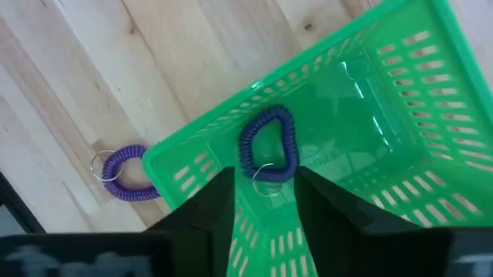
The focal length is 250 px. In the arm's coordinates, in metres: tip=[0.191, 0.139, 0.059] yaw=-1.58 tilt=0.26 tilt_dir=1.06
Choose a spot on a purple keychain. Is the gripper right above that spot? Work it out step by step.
Purple keychain: at (268, 150)
Where the gripper would land: (282, 143)
Error right in the picture ≈ -0.010 m
Error up in the picture ≈ -0.007 m
Picture right, in the arm's axes = (cos(yaw), sin(yaw)) = (cos(-1.58), sin(-1.58)) = (-0.009, -1.000)
Picture up, in the arm's axes = (-sin(yaw), cos(yaw)) = (1.000, -0.009)
Move = error right × picture right + error up × picture up = -0.010 × (-0.009, -1.000) + (-0.007) × (1.000, -0.009) = (-0.007, 0.010) m
Target = tip + move = (0.191, 0.139) + (-0.007, 0.010) = (0.184, 0.149) m
Length of the move = √((-0.007)² + 0.010²) = 0.012 m
Lined up (within 0.02 m)? 0.012 < 0.02, so yes
